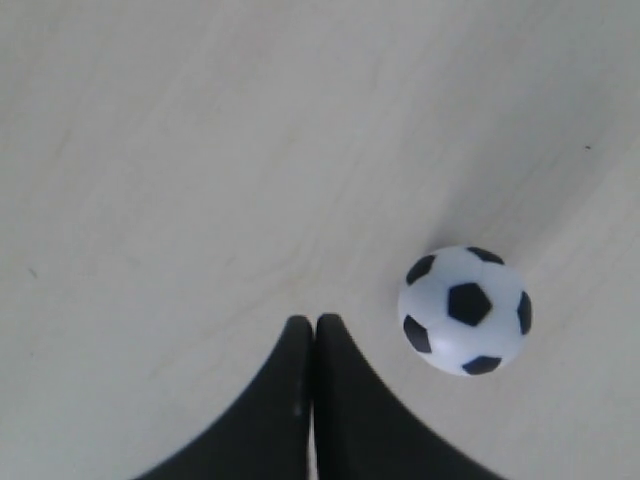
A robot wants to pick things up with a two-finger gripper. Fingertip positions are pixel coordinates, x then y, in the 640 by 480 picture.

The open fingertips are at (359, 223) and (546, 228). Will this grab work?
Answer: No

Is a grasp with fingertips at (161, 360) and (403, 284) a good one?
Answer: No

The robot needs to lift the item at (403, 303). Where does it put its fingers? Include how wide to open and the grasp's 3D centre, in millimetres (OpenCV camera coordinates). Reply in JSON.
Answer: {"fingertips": [[379, 359], [510, 222]], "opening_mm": 57, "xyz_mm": [37, 22, 148]}

